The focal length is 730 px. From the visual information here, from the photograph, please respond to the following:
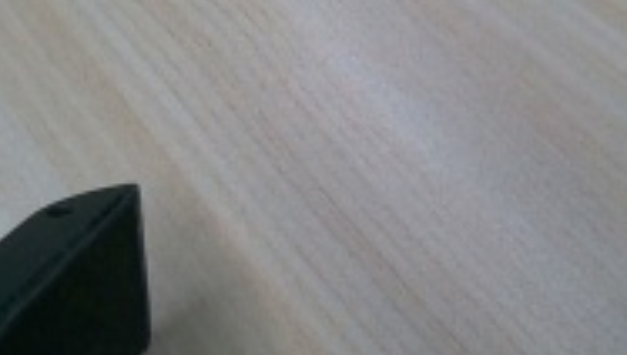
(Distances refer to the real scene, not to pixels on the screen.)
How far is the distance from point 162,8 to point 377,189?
52mm

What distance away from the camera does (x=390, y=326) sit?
0.101 metres

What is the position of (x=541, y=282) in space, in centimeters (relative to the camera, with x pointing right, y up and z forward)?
(3.3, -1.5, 10.2)

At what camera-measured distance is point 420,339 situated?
10.0cm

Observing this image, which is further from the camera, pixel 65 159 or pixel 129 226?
pixel 65 159

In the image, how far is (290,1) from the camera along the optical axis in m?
0.129

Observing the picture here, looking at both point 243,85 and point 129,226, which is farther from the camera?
point 243,85

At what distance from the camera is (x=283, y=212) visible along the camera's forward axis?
0.363 ft

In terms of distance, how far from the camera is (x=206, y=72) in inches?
4.88

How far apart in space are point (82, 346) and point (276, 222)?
4.1 centimetres

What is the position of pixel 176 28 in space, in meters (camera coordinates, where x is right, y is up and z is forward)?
(-0.023, 0.026, 0.129)

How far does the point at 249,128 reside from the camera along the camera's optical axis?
0.118 meters

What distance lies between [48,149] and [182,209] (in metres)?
0.025

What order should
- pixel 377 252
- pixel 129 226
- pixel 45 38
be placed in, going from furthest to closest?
pixel 45 38 → pixel 377 252 → pixel 129 226

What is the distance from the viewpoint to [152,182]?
0.378 feet

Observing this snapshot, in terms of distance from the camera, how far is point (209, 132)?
0.118 meters

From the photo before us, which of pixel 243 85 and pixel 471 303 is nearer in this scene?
pixel 471 303

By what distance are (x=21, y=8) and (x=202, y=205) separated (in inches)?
2.11

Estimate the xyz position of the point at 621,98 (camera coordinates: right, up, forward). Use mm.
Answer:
(50, 13, 114)

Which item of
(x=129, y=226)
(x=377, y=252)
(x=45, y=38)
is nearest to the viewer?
(x=129, y=226)

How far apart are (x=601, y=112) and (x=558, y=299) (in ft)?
0.109

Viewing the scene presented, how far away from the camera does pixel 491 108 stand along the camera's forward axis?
0.116 metres

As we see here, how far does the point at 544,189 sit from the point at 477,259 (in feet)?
0.052
